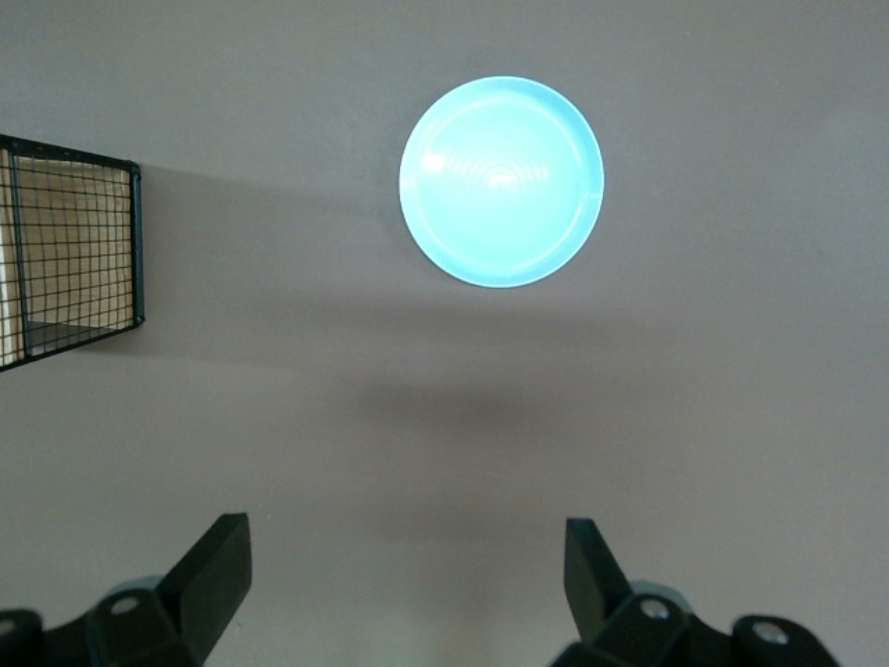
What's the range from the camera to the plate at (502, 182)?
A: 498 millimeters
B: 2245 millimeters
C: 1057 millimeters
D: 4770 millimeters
A
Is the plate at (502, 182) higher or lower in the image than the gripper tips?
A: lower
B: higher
B
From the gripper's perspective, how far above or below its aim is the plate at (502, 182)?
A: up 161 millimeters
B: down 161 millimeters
A
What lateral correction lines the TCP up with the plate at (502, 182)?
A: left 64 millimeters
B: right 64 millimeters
B
